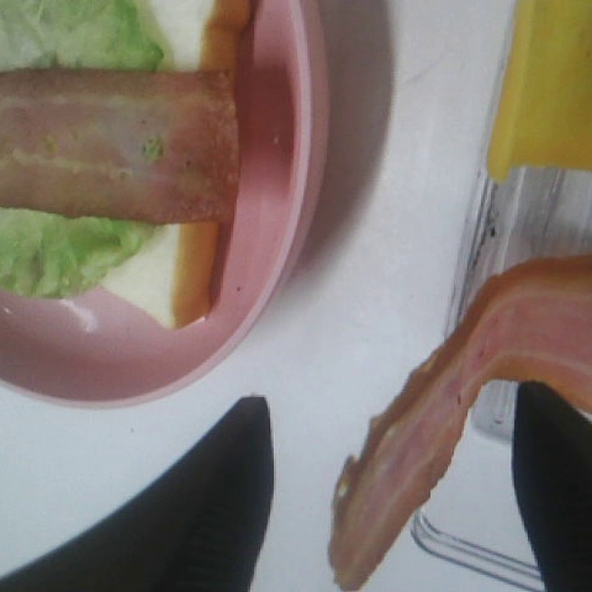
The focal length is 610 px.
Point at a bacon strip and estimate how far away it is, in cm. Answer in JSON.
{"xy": [86, 142], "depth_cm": 18.6}
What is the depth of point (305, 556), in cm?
24.3
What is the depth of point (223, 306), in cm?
21.3
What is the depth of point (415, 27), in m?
0.180
